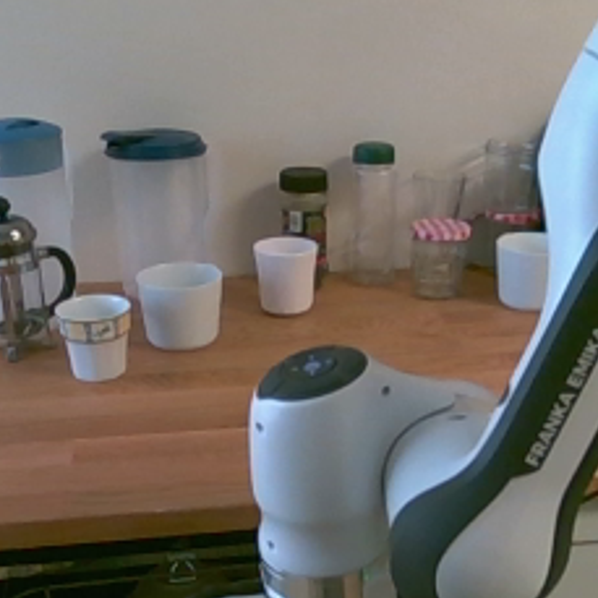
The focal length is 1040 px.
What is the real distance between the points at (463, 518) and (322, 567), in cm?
13.4
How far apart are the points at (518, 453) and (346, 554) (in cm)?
16.0
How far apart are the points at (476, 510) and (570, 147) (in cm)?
20.2
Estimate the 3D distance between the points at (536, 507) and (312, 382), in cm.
15.7
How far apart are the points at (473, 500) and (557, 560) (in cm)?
6.2
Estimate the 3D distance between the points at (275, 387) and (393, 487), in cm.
9.4
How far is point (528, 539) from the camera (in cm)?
56.7
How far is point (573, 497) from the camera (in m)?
0.567
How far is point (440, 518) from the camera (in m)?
0.570
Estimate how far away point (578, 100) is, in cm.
56.2
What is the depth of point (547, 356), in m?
0.544
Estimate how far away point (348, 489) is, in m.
0.643
